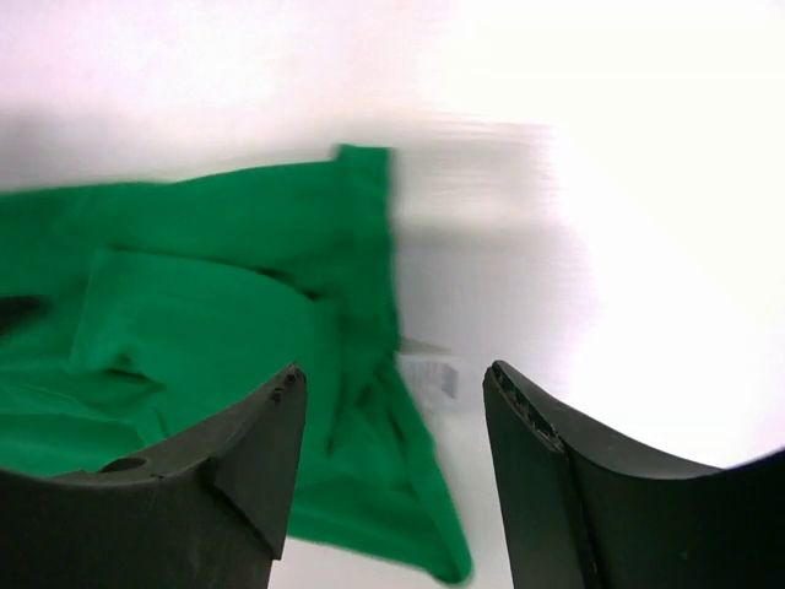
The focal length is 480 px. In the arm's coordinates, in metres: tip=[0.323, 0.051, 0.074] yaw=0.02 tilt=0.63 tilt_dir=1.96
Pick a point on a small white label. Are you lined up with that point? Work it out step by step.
Small white label: at (429, 373)
Going straight down, the gripper lands at: (442, 297)
Error right in the picture ≈ -0.007 m
Error up in the picture ≈ -0.041 m
Picture right, in the arm's axes = (cos(yaw), sin(yaw)) = (cos(0.02), sin(0.02)) = (1.000, 0.020)
Picture up, in the arm's axes = (-sin(yaw), cos(yaw)) = (-0.020, 1.000)
Move = error right × picture right + error up × picture up = -0.007 × (1.000, 0.020) + (-0.041) × (-0.020, 1.000) = (-0.006, -0.041) m
New position = tip + move = (0.323, 0.051) + (-0.006, -0.041) = (0.317, 0.010) m
Length of the move = √((-0.006)² + (-0.041)²) = 0.041 m
Lined up (within 0.02 m)? 0.041 ≥ 0.02, so no
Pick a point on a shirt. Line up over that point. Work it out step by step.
Shirt: at (209, 295)
Going straight down, the gripper lands at: (442, 297)
Error right in the picture ≈ -0.123 m
Error up in the picture ≈ -0.003 m
Picture right, in the arm's axes = (cos(yaw), sin(yaw)) = (cos(0.02), sin(0.02)) = (1.000, 0.020)
Picture up, in the arm's axes = (-sin(yaw), cos(yaw)) = (-0.020, 1.000)
Move = error right × picture right + error up × picture up = -0.123 × (1.000, 0.020) + (-0.003) × (-0.020, 1.000) = (-0.123, -0.005) m
New position = tip + move = (0.323, 0.051) + (-0.123, -0.005) = (0.200, 0.046) m
Length of the move = √((-0.123)² + (-0.005)²) = 0.123 m
Lined up to begin with (within 0.02 m)? 0.123 ≥ 0.02, so no
